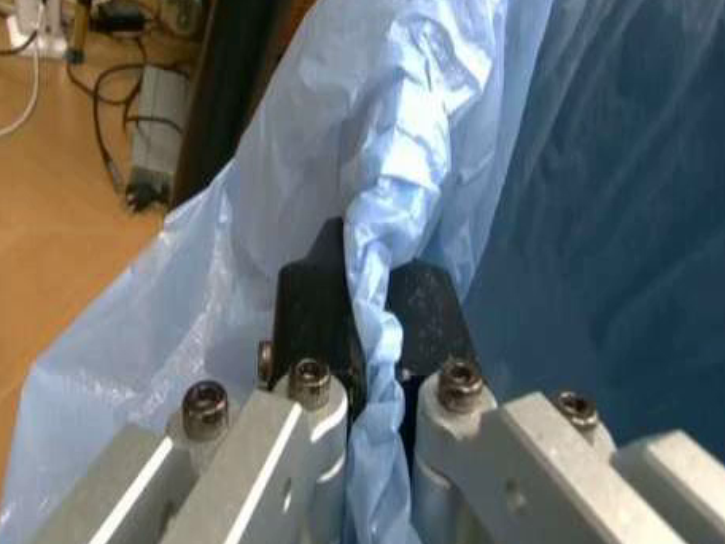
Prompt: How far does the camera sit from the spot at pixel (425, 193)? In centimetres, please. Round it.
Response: 11 cm

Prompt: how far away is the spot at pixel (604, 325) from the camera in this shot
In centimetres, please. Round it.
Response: 23 cm

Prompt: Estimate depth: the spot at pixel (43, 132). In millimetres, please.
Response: 805 mm

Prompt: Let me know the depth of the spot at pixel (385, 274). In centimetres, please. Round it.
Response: 10 cm

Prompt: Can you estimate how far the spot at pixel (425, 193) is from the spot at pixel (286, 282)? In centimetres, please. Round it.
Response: 3 cm

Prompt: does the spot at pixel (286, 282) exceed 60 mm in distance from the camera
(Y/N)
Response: Y

